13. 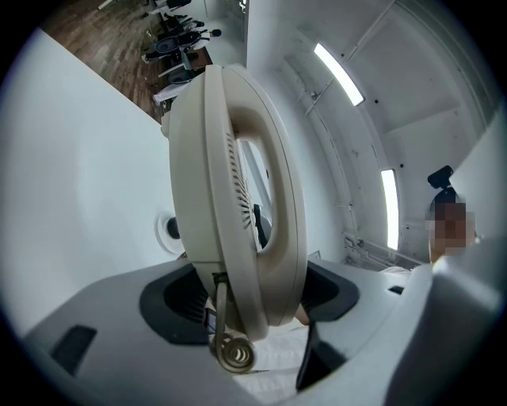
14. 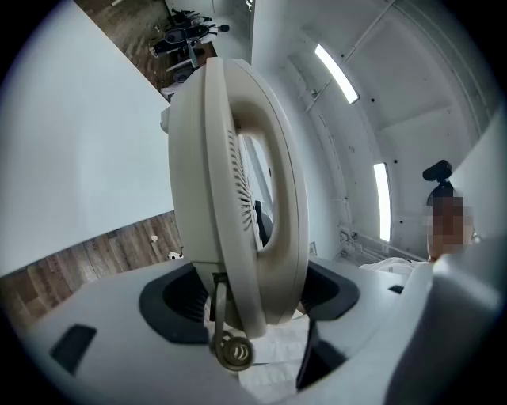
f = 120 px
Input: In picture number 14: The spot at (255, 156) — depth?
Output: 2.49 m.
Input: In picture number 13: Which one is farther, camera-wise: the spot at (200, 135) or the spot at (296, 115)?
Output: The spot at (296, 115).
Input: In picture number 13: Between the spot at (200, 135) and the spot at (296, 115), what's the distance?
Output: 3.12 m.
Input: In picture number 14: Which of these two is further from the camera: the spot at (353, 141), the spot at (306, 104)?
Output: The spot at (306, 104).
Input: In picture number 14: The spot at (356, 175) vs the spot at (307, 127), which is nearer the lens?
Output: The spot at (356, 175).
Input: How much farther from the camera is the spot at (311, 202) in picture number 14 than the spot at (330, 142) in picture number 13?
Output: 0.59 m.
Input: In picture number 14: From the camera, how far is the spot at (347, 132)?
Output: 1.86 m.
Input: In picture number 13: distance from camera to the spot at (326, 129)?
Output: 2.02 m.
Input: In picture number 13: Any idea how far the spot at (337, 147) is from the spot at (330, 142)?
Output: 0.19 m.
